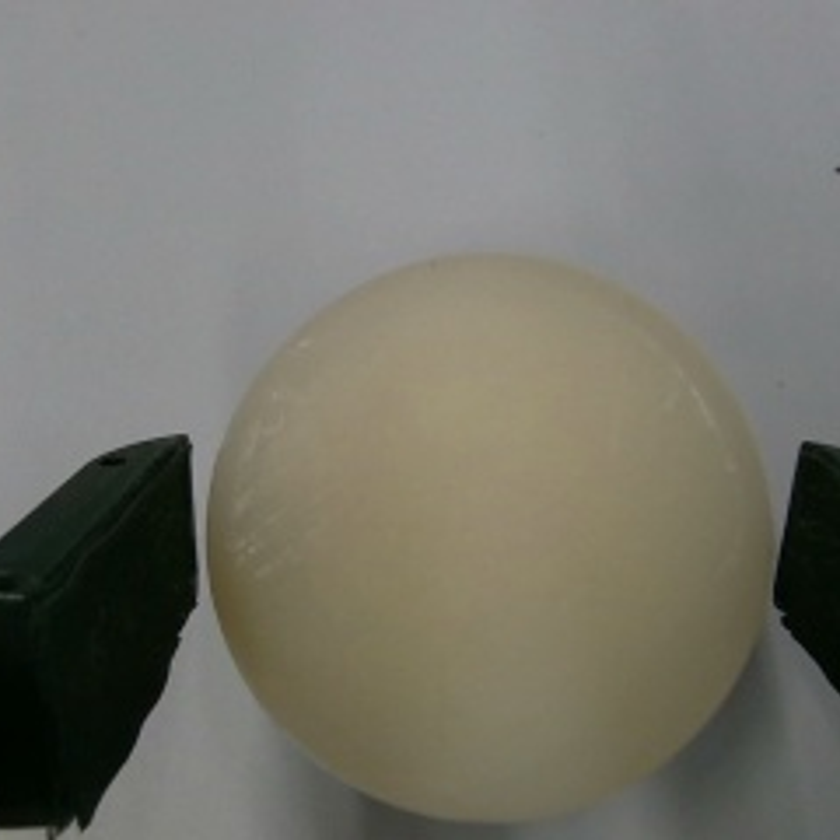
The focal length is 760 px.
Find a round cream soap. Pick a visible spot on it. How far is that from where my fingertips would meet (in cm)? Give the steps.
Where the fingertips would meet: pixel (471, 464), depth: about 11.2 cm
Round cream soap: pixel (491, 533), depth: about 8.0 cm
Ahead = object depth - fingertip depth = 8.0 - 11.2 = -3.2 cm
Right of the fingertips: about 0.0 cm
Down from the fingertips: about 0.6 cm
Straight-line distance = sqrt(ahead^2 + right^2 + down^2) = sqrt((-3.2)^2 + 0.0^2 + 0.6^2) = 3.3 cm
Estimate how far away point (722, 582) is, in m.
0.079
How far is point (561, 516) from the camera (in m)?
0.080
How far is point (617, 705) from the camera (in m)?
0.076
